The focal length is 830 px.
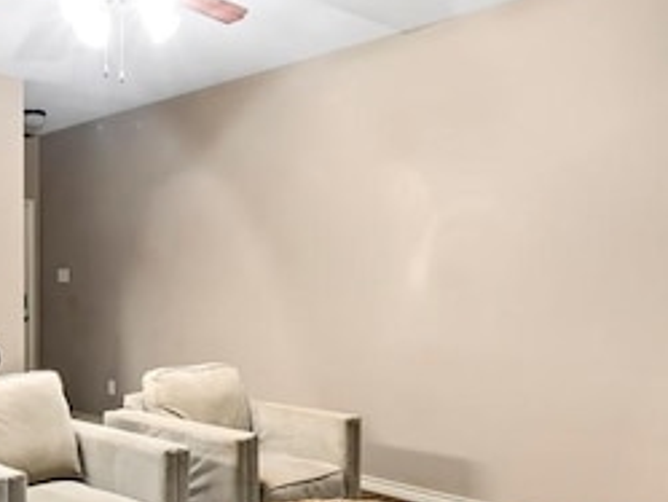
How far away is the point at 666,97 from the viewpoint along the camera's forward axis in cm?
397

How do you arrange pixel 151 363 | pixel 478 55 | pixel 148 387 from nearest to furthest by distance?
pixel 148 387
pixel 478 55
pixel 151 363

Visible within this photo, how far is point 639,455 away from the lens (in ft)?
13.1

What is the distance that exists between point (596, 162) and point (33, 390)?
270 centimetres

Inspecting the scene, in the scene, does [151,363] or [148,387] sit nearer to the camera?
[148,387]

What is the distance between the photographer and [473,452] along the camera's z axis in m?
4.45

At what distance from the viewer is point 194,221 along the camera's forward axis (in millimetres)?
5747

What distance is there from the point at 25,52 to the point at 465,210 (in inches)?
102

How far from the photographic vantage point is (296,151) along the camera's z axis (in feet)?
17.0

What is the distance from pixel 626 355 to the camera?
4.05 metres

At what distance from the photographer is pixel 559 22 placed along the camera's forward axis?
423 centimetres

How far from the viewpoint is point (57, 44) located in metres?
4.52

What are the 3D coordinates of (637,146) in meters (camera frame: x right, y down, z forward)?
(1.26, -0.44, 4.04)

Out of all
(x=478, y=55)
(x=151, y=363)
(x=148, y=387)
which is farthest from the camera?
(x=151, y=363)

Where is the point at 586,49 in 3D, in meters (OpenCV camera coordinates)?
(1.08, -0.90, 4.16)

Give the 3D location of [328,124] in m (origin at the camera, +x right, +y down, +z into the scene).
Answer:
(-0.06, -0.74, 5.03)

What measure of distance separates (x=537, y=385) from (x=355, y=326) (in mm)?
1055

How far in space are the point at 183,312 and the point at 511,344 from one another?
7.88 ft

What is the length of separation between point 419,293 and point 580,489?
1208 mm

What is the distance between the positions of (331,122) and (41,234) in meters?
3.31

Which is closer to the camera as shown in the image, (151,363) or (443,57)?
(443,57)

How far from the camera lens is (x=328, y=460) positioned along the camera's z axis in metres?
3.79
